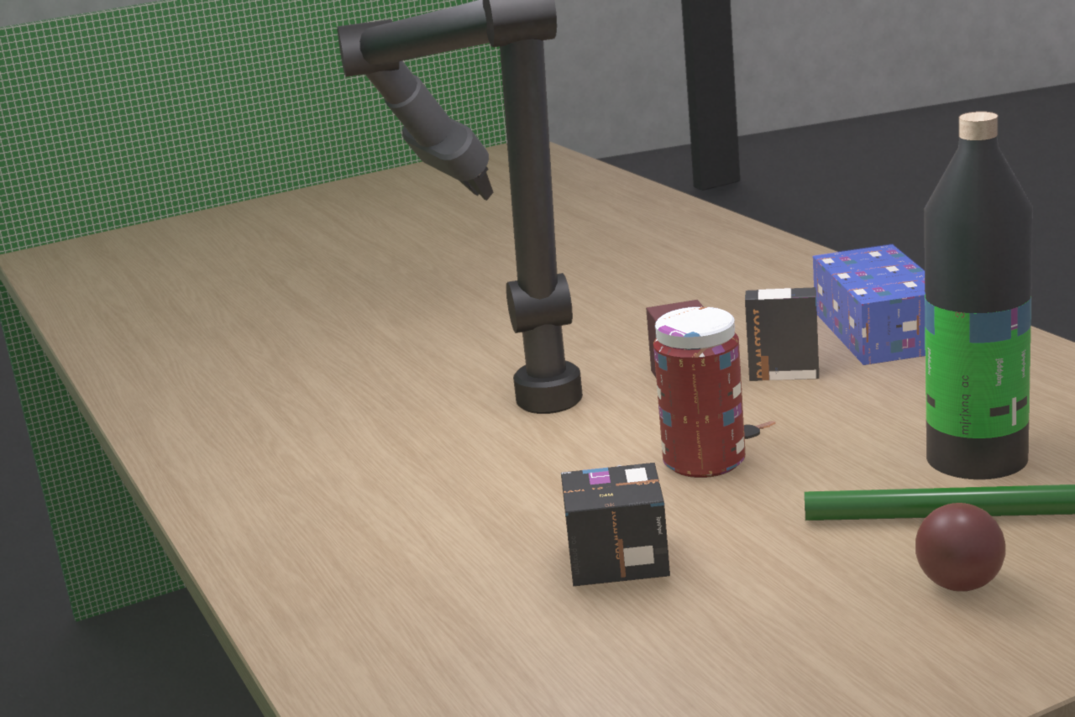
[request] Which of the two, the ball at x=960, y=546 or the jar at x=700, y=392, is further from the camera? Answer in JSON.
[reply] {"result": "jar"}
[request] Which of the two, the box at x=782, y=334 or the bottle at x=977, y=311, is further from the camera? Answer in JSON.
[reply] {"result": "box"}
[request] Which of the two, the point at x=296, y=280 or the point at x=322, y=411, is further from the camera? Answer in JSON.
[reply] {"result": "point at x=296, y=280"}
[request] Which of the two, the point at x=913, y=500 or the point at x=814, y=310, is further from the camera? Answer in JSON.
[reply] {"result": "point at x=814, y=310"}
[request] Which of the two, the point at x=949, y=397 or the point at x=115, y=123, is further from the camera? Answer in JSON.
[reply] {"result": "point at x=115, y=123"}
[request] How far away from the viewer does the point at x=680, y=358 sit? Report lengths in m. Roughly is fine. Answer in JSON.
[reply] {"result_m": 1.4}
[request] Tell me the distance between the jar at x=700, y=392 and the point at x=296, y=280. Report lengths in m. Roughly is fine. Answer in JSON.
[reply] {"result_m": 0.8}
